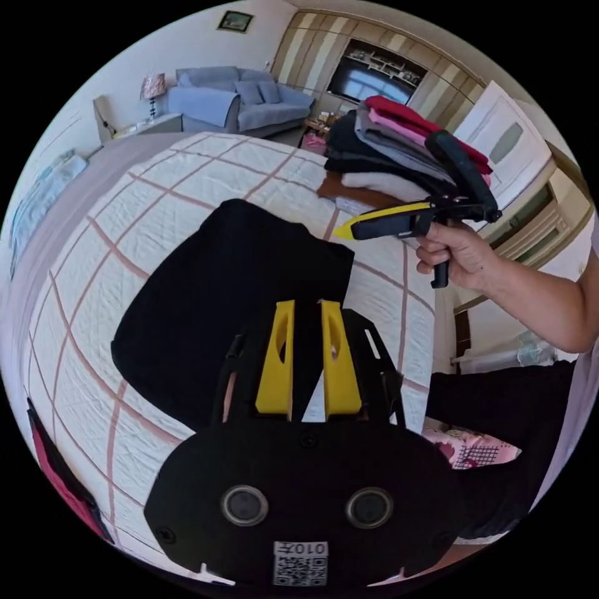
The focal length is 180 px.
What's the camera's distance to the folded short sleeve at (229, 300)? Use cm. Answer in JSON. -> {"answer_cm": 22.3}
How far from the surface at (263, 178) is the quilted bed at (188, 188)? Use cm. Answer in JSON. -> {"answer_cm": 19.1}
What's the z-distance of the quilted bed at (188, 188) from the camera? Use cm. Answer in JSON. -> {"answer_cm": 31.3}
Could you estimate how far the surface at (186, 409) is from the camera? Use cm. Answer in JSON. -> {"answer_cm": 16.5}
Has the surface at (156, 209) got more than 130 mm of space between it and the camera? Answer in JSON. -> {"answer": true}
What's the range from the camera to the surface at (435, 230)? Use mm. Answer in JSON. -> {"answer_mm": 144}
